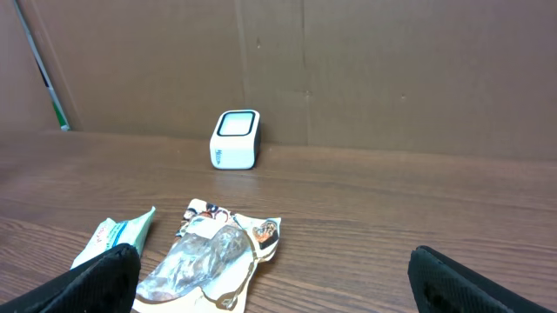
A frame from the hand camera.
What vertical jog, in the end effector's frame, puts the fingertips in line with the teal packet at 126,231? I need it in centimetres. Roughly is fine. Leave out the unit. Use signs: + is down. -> 17
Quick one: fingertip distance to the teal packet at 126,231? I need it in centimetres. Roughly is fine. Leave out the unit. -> 34
